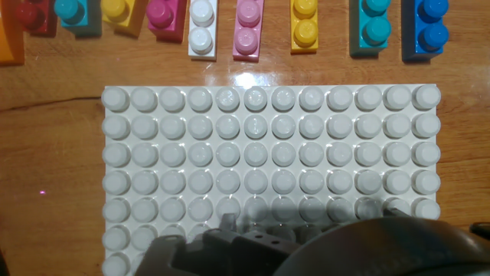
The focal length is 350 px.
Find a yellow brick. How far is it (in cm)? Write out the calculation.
Location: (123, 11)
Opposite edges: (102, 18), (142, 18)
Size in pixels = 142 - 102 = 40 px
Physical size ≈ 4.6 cm
Depth = focal length · physical size / size in pixels = 350 · 4.6 / 40 = 40.2 cm
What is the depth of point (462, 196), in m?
0.419
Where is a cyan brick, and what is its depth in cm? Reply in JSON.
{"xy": [79, 12], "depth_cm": 37.7}
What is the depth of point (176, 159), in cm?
38.4
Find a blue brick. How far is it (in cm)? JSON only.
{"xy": [424, 30], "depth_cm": 37.6}
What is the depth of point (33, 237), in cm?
42.2
